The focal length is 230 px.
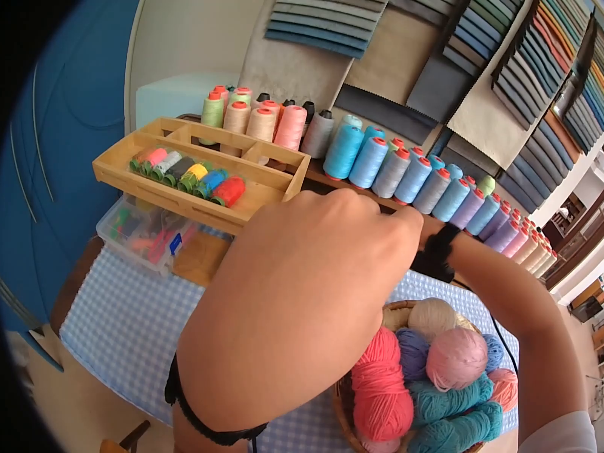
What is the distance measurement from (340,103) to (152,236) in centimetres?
46.6

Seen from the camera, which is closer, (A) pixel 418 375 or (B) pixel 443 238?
(A) pixel 418 375

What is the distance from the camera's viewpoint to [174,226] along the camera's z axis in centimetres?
32.7

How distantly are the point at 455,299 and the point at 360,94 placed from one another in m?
0.519

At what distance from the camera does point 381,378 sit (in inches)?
7.56

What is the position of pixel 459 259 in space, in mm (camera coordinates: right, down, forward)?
(194, 41, 238)

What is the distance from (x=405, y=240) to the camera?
88 millimetres

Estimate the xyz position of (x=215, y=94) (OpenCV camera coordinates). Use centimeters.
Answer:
(-18.1, -25.7, 38.0)

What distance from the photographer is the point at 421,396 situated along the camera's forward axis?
179mm

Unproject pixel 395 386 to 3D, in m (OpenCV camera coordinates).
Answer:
(0.090, 0.167, 0.185)

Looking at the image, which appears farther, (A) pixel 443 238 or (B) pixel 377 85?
(B) pixel 377 85

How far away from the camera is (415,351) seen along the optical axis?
0.756 feet

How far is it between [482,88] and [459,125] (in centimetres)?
10.6

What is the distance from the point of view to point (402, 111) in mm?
437

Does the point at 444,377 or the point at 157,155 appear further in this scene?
the point at 157,155

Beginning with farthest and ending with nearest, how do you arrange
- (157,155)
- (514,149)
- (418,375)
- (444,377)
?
(514,149) → (157,155) → (418,375) → (444,377)

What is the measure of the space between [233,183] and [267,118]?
0.159 meters

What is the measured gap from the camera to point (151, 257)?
29.1 cm

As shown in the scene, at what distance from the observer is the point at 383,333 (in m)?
0.231

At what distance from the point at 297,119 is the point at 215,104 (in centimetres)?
16.9

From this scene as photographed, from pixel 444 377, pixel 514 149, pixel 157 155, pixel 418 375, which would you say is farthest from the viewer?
pixel 514 149

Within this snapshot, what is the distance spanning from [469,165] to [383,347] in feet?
1.696

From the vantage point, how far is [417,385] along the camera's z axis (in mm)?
196
